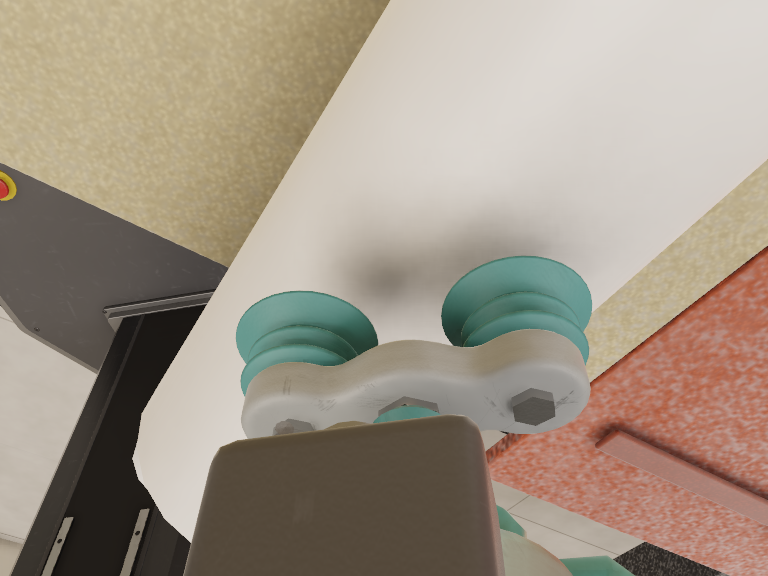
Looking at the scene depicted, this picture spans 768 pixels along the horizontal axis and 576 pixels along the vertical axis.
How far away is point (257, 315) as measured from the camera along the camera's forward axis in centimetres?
15.0

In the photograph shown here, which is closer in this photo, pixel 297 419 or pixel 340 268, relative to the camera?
pixel 297 419

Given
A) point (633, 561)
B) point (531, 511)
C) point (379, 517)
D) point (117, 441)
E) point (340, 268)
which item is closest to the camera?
point (379, 517)

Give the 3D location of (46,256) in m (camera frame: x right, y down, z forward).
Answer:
(-0.467, -0.044, 0.943)

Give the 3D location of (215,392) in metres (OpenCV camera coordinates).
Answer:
(-0.057, 0.035, 0.230)

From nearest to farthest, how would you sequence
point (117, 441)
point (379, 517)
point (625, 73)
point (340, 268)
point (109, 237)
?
point (379, 517) < point (625, 73) < point (340, 268) < point (117, 441) < point (109, 237)

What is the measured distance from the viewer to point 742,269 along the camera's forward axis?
0.984 feet

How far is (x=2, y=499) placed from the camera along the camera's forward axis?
1.836m

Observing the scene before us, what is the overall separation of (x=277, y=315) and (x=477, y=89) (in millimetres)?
66

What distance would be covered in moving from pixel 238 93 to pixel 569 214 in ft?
0.475

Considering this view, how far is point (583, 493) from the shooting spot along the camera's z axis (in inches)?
16.46

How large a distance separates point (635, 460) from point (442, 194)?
0.278 meters

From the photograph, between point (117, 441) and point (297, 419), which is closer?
point (297, 419)

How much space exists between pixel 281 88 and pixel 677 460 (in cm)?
29.4

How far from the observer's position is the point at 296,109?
253 mm

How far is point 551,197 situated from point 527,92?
24 millimetres

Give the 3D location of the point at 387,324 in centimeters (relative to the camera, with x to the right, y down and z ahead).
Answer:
(0.1, 1.0, 18.3)

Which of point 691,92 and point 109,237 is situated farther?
point 109,237

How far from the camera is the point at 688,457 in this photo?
392 mm

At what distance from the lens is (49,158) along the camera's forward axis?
26.9 cm

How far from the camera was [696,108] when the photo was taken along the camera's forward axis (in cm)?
13.7

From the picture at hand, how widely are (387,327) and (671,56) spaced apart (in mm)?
94

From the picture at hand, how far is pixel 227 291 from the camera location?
22.9 centimetres
